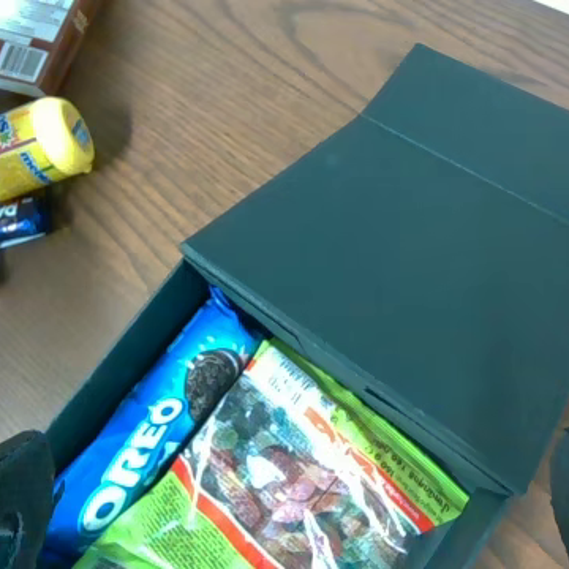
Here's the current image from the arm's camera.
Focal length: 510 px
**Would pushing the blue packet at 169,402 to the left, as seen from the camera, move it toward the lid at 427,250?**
no

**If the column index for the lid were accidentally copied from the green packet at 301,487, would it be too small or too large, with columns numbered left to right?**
too small

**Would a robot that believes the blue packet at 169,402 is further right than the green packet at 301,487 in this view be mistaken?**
yes

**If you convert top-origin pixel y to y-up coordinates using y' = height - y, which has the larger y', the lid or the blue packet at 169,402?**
the lid

